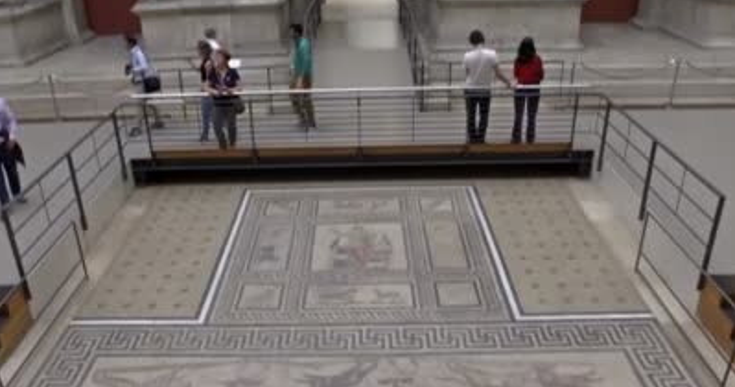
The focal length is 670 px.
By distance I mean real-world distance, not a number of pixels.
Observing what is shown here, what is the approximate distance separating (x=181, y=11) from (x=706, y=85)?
791 cm

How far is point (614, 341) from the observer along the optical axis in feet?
16.1

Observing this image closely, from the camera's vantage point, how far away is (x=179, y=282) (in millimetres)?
5744

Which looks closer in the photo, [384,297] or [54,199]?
[384,297]

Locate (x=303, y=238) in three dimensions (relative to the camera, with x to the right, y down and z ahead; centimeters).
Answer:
(-64, 45, 654)

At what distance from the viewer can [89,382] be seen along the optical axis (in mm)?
4536

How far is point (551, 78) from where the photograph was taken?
1007 centimetres

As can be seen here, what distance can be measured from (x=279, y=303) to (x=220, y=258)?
967mm

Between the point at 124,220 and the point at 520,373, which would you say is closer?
the point at 520,373

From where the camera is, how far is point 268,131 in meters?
8.59

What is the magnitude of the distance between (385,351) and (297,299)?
3.40 feet

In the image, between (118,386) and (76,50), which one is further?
(76,50)

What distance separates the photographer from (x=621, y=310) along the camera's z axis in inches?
207

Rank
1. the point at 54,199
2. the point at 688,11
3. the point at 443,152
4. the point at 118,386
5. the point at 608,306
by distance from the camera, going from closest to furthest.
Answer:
the point at 118,386, the point at 608,306, the point at 54,199, the point at 443,152, the point at 688,11

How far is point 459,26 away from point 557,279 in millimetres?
6020

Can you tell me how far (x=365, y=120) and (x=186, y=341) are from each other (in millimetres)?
4599

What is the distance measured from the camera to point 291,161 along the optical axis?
789cm

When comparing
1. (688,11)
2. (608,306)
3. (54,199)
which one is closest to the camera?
(608,306)

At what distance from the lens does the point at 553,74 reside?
33.2 feet

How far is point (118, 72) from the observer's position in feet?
34.4

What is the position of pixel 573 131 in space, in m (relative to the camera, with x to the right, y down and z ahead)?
(2.37, -0.71, 7.75)

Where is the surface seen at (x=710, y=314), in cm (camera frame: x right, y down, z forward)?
(248, 88, 487)

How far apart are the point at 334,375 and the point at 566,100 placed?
6331 millimetres
